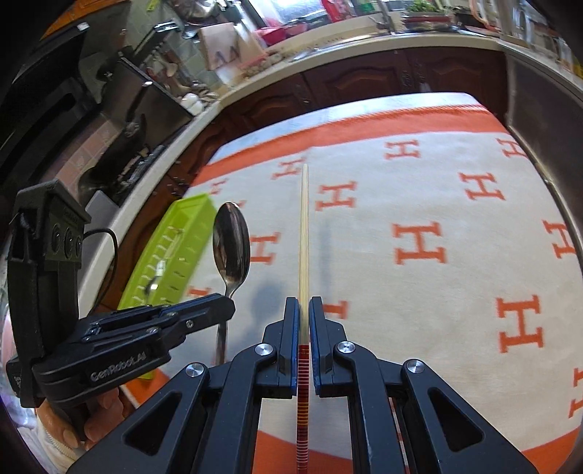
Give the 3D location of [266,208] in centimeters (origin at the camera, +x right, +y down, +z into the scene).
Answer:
(-4.8, -5.8, 30.3)

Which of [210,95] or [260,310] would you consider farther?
[210,95]

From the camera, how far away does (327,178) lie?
0.285 meters

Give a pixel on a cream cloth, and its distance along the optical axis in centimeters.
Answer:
(418, 218), 19.6 centimeters

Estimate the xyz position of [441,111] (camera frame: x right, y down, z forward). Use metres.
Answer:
(0.243, -0.242, 0.275)

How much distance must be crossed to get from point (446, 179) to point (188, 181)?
689 millimetres

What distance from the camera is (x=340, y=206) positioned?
0.813ft

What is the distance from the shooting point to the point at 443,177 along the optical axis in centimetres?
20.8

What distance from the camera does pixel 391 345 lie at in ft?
0.487

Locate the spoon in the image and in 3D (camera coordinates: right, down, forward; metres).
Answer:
(231, 248), at (-0.050, -0.001, 0.153)

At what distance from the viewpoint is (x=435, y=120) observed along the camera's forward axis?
10.49 inches

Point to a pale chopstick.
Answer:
[303, 226]

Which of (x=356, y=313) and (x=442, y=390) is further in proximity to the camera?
(x=356, y=313)

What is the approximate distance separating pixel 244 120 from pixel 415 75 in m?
0.677

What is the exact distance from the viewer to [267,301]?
219 mm

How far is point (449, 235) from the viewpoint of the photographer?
17.3 cm

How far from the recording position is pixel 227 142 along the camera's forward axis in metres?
0.789

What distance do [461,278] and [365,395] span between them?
0.148 m

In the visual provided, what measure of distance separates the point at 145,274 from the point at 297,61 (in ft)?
2.519

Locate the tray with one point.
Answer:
(182, 233)
